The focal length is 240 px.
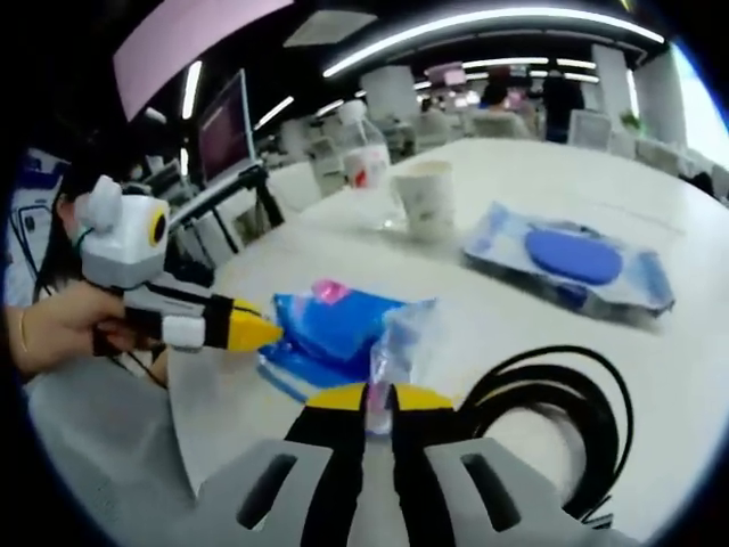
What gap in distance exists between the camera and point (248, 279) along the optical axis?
32.8 centimetres

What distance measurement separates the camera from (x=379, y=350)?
0.435ft

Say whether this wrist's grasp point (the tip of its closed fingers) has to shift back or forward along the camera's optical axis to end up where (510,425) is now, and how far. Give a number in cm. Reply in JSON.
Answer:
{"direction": "back", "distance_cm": 2.7}

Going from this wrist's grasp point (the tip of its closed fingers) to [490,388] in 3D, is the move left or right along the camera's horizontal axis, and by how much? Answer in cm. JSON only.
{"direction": "right", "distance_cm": 5.5}

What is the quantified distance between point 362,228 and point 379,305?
186mm

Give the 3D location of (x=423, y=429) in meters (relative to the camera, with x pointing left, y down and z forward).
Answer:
(-0.016, 0.051, 0.068)

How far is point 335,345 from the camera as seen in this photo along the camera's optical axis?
161mm

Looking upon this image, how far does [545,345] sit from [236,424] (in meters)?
0.235

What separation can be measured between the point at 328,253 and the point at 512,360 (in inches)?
10.19

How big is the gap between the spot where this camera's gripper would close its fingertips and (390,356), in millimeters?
12

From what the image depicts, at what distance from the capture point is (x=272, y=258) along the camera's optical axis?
1.188 ft

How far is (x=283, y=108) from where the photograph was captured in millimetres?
4038

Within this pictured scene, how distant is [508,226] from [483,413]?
0.653 feet

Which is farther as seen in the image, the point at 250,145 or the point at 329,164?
the point at 329,164

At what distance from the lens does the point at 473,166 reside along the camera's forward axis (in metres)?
0.495

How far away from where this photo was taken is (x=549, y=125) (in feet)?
5.017

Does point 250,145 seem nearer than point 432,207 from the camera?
No

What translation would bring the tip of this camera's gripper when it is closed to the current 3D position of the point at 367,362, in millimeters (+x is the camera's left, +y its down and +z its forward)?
(16, -3, 16)

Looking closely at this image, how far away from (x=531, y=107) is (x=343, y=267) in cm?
325.3

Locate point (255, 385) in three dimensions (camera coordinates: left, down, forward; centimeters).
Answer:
(9.9, 9.0, 16.9)

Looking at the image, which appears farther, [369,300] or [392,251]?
[392,251]

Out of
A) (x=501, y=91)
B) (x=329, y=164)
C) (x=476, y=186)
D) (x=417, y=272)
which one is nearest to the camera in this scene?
(x=417, y=272)

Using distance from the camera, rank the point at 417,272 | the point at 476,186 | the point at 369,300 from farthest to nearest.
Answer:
the point at 476,186 → the point at 417,272 → the point at 369,300

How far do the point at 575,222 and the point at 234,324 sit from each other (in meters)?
0.380

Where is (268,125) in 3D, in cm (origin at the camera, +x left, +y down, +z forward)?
(234.1, -334.2, 414.8)

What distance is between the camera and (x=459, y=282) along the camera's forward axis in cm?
20.5

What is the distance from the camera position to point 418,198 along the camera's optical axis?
233 millimetres
